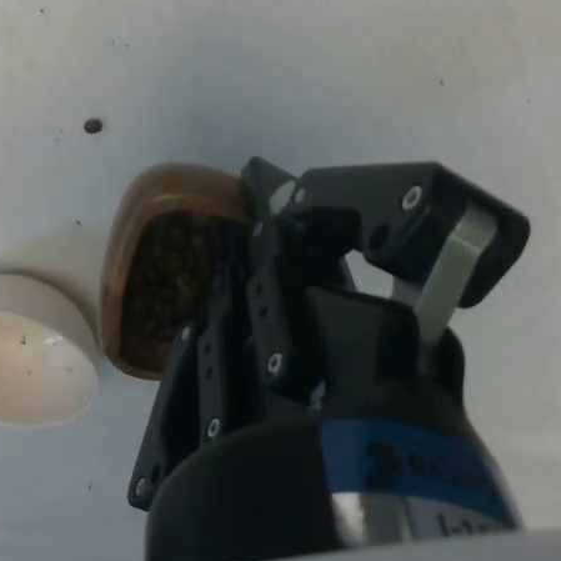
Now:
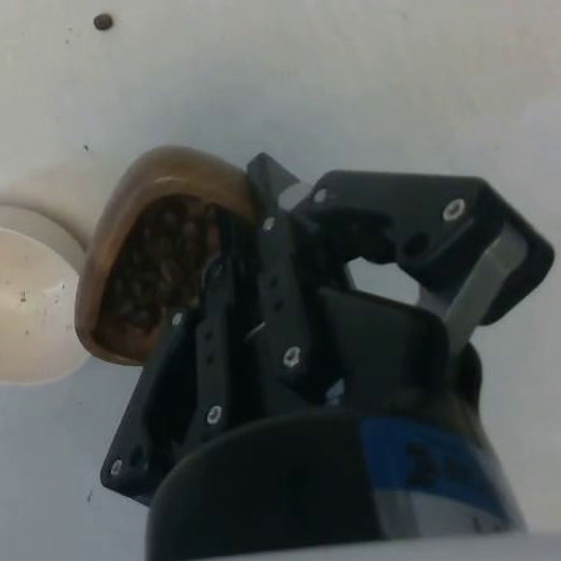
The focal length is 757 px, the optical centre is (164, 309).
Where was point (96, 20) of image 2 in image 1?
[86, 125]
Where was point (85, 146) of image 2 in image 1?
[77, 221]
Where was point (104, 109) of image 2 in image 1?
[95, 193]
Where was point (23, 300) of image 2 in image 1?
[22, 342]
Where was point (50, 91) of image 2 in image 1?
[43, 179]
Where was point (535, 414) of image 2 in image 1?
[487, 422]
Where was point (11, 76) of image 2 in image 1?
[5, 166]
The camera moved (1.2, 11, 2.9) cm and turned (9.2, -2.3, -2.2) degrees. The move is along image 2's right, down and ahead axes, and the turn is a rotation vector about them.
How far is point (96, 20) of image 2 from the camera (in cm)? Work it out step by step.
Same point in image 1: (86, 125)
Lens distortion: small
With the camera's turn undone = (86, 125) rotated by (-9.2, 2.3, 2.2) degrees = (123, 248)
Shift in y = 248 - 20 = 228 px
Pixels from centre = 248 - 309 = -61 px
Depth = (focal length · move down - pixels from centre · move ahead) / shift = (757 · 11 - (-61) · 2.9) / 228 = (8327 - (-176.9)) / 228 = 8503.9 / 228 = 37.3 cm
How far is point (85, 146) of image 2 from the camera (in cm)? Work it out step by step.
Same point in image 1: (77, 221)
Lens distortion: small
With the camera's turn undone = (77, 221) rotated by (-9.2, 2.3, 2.2) degrees = (109, 340)
Shift in y = 340 - 146 = 194 px
Pixels from centre = 340 - 309 = 31 px
Depth = (focal length · move down - pixels from centre · move ahead) / shift = (757 · 11 - 31 · 2.9) / 194 = (8327 - 89.9) / 194 = 8237.1 / 194 = 42.5 cm
